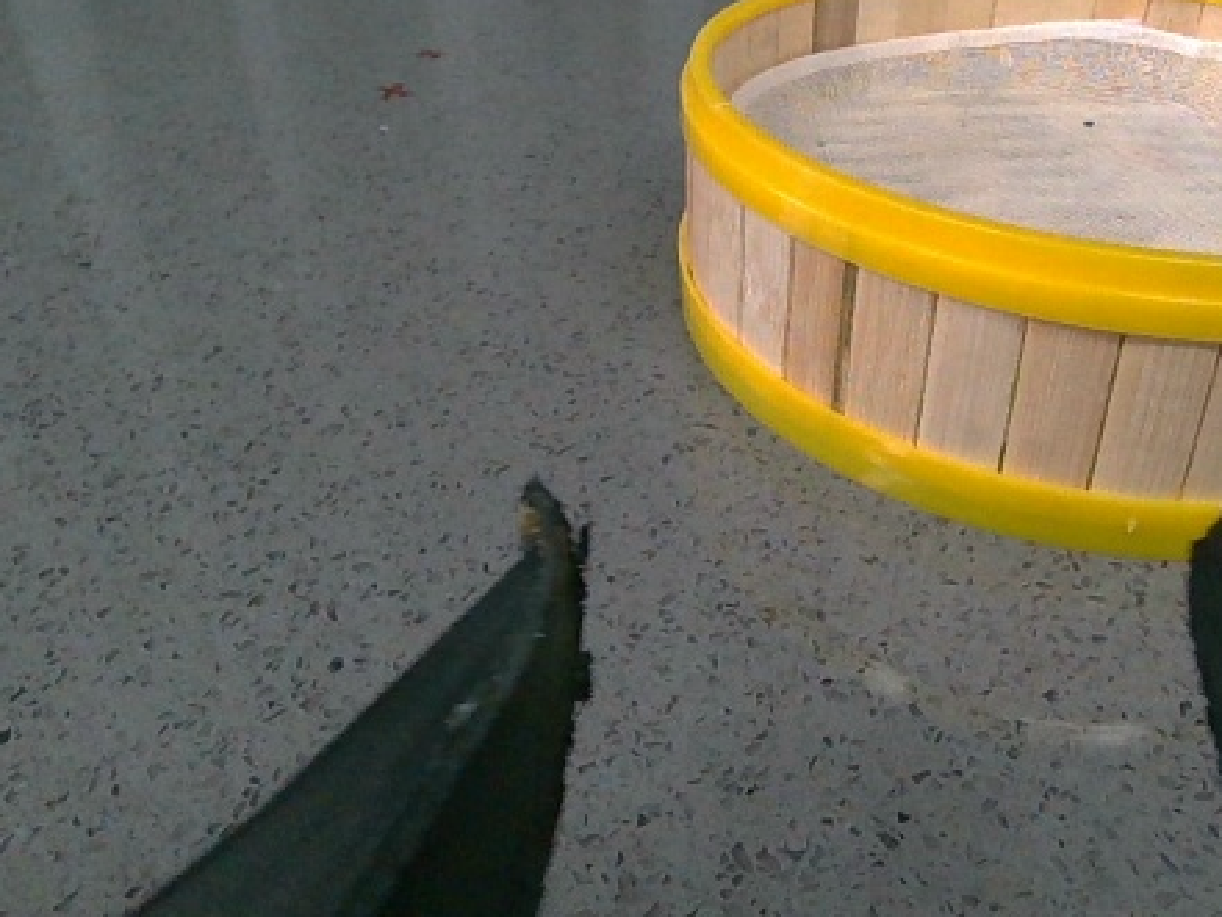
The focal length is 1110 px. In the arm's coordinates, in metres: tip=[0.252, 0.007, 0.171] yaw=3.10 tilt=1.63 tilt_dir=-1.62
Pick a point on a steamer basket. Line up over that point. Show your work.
Steamer basket: pixel (1068, 392)
Going straight down, the gripper lands: below the image
Gap right in the image: about 0.047 m
Gap up in the image: about 0.097 m
Image right, in the arm's axes = (cos(yaw), sin(yaw)) = (cos(3.10), sin(3.10)) = (-0.999, 0.042)
Image up, in the arm's axes = (-sin(yaw), cos(yaw)) = (-0.042, -0.999)
Move = gap right * image right + gap up * image up = 0.047 * (-0.999, 0.042) + 0.097 * (-0.042, -0.999) = (-0.051, -0.095) m
Target = tip + move = (0.252, 0.007) + (-0.051, -0.095) = (0.201, -0.088) m
Length of the move = sqrt((-0.051)^2 + (-0.095)^2) = 0.108 m
Lined up before moving (within 0.02 m)? 0.108 >= 0.02, so no
